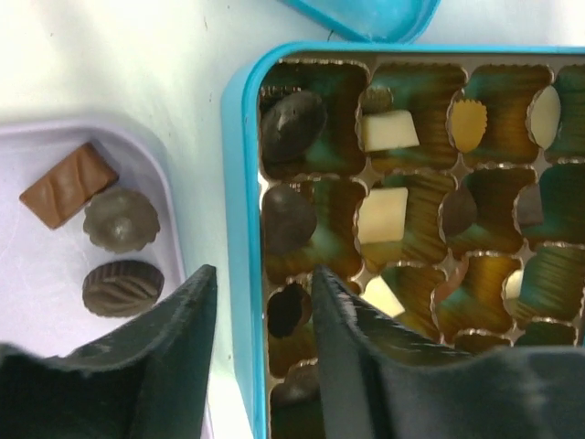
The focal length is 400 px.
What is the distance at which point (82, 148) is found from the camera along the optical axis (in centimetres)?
15.6

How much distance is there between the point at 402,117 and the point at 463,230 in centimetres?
6.3

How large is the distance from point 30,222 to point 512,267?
0.751ft

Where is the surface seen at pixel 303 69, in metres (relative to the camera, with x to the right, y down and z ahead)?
(0.004, -0.056, 0.147)

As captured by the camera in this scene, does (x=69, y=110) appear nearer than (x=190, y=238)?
Yes

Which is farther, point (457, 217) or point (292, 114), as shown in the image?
point (457, 217)

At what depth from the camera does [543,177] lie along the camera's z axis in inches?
8.33

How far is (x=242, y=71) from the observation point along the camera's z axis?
15.6cm

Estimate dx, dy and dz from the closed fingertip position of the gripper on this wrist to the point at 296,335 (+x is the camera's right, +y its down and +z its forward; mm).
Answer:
(13, 35, 37)

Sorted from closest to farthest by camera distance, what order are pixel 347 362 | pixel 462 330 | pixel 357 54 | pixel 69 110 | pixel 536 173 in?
1. pixel 347 362
2. pixel 357 54
3. pixel 69 110
4. pixel 536 173
5. pixel 462 330

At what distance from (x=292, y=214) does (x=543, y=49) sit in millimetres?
120

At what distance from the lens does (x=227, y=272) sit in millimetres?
202

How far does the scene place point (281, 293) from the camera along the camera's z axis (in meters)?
0.18

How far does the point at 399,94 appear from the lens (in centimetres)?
17.9

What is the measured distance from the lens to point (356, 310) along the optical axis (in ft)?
0.32

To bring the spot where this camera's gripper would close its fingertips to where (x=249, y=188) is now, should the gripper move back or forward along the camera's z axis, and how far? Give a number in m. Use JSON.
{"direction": "back", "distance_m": 0.018}

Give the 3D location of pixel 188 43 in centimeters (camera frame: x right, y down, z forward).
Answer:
(-4.6, -7.7, 17.0)

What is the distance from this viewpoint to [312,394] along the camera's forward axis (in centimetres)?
19.7

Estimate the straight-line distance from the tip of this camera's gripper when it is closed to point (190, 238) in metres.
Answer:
0.06

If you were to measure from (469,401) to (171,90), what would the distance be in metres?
0.17

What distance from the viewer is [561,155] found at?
202mm

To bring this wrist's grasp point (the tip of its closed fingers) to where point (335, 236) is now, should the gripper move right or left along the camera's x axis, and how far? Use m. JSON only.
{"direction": "right", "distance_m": 0.032}

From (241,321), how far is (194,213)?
0.188ft

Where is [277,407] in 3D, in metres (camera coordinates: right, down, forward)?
(-0.007, 0.089, 0.186)

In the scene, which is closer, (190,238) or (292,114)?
(292,114)

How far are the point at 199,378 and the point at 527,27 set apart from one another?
0.788 feet

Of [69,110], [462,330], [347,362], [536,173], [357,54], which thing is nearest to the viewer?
[347,362]
